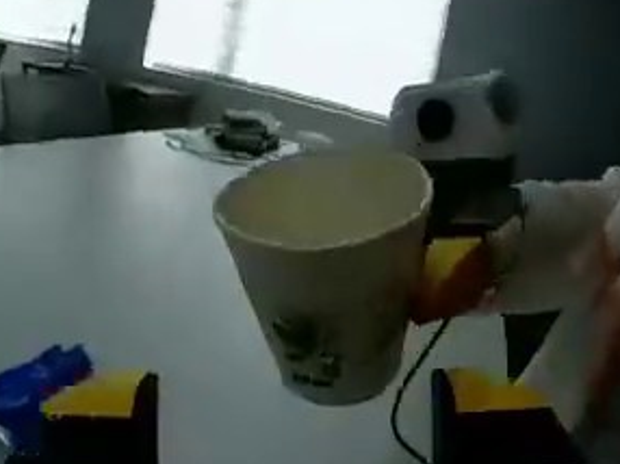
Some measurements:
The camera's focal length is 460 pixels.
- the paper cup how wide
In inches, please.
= 2.1
